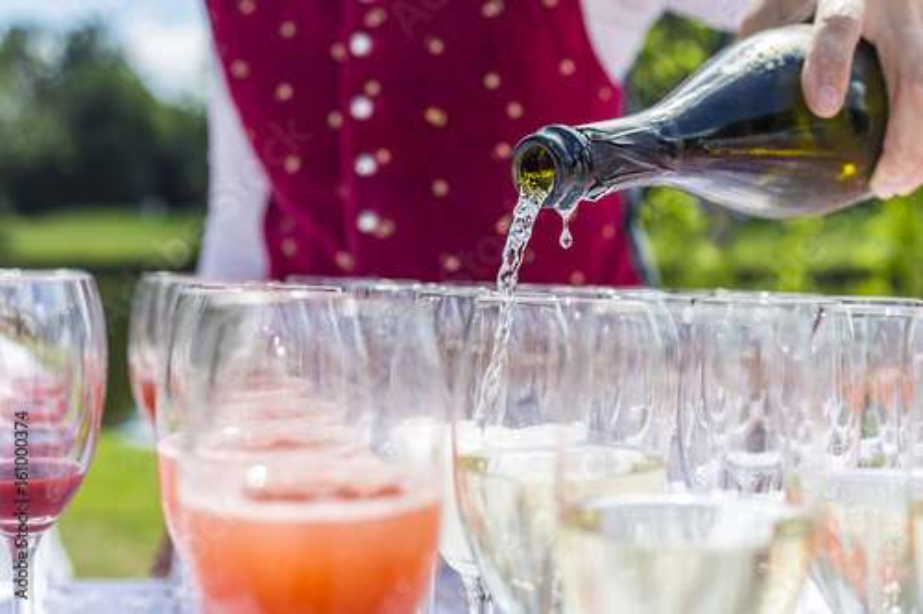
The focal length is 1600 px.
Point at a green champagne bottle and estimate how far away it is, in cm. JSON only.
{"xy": [724, 137], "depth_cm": 83.8}
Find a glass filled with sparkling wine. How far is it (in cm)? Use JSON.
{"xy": [538, 436], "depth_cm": 61.1}
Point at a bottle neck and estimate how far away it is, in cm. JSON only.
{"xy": [597, 157], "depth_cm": 72.4}
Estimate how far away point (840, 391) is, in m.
0.642
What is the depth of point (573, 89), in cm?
108.6
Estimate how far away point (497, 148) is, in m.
1.072
